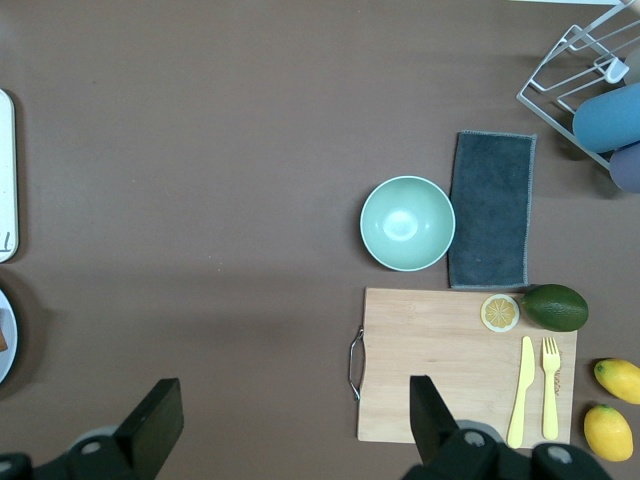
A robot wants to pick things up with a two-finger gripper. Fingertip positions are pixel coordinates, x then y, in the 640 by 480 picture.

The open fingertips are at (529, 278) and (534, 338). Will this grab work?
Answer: No

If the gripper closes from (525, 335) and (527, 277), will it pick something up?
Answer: No

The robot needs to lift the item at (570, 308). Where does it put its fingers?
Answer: [[540, 334], [560, 277]]

